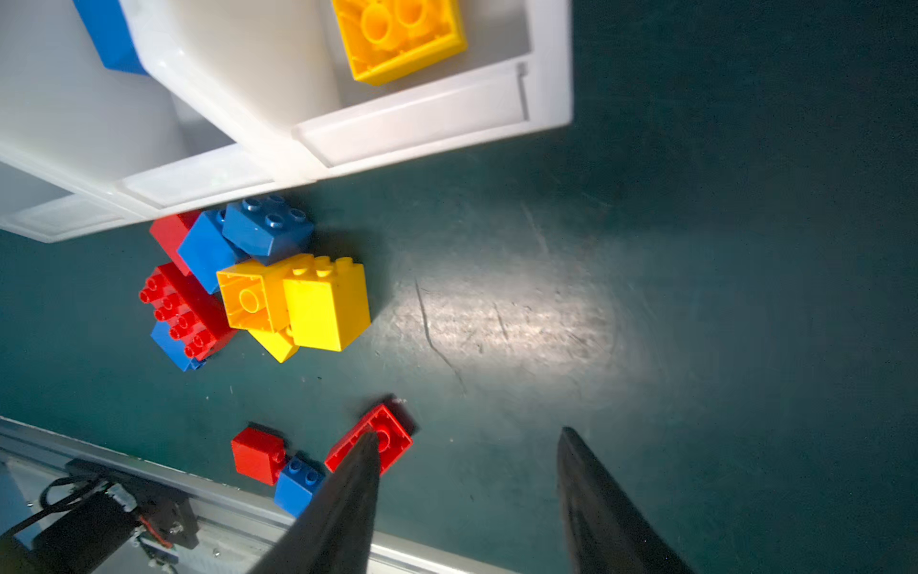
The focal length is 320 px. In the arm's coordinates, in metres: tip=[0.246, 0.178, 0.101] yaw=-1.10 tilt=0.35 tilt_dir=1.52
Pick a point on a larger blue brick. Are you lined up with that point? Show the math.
Larger blue brick: at (301, 479)
Going straight down, the gripper lands at: (506, 319)
Error right in the picture ≈ -0.155 m
Error up in the picture ≈ -0.146 m
Picture right, in the arm's axes = (cos(yaw), sin(yaw)) = (cos(-1.10), sin(-1.10)) = (0.454, -0.891)
Picture up, in the arm's axes = (-sin(yaw), cos(yaw)) = (0.891, 0.454)
Move = error right · picture right + error up · picture up = -0.155 · (0.454, -0.891) + (-0.146) · (0.891, 0.454) = (-0.200, 0.072) m
Goal = tip + move = (0.246, 0.178) + (-0.200, 0.072) = (0.046, 0.250) m
Distance to move = √((-0.200)² + 0.072²) = 0.213 m
Lined up (within 0.02 m)? 0.213 ≥ 0.02, so no
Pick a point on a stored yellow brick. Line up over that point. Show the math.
Stored yellow brick: at (323, 285)
Going straight down, the gripper lands at: (506, 319)
Error right in the picture ≈ -0.092 m
Error up in the picture ≈ 0.020 m
Picture right, in the arm's axes = (cos(yaw), sin(yaw)) = (cos(-1.10), sin(-1.10)) = (0.454, -0.891)
Picture up, in the arm's axes = (-sin(yaw), cos(yaw)) = (0.891, 0.454)
Move = error right · picture right + error up · picture up = -0.092 · (0.454, -0.891) + 0.020 · (0.891, 0.454) = (-0.024, 0.091) m
Goal = tip + move = (0.246, 0.178) + (-0.024, 0.091) = (0.222, 0.269) m
Distance to move = √((-0.024)² + 0.091²) = 0.094 m
Lined up already (within 0.02 m)? 0.094 ≥ 0.02, so no
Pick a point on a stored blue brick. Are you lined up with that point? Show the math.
Stored blue brick: at (266, 228)
Going straight down, the gripper lands at: (506, 319)
Error right in the picture ≈ -0.127 m
Error up in the picture ≈ 0.047 m
Picture right, in the arm's axes = (cos(yaw), sin(yaw)) = (cos(-1.10), sin(-1.10)) = (0.454, -0.891)
Picture up, in the arm's axes = (-sin(yaw), cos(yaw)) = (0.891, 0.454)
Move = error right · picture right + error up · picture up = -0.127 · (0.454, -0.891) + 0.047 · (0.891, 0.454) = (-0.016, 0.134) m
Goal = tip + move = (0.246, 0.178) + (-0.016, 0.134) = (0.230, 0.312) m
Distance to move = √((-0.016)² + 0.134²) = 0.135 m
Lined up (within 0.02 m)? 0.135 ≥ 0.02, so no
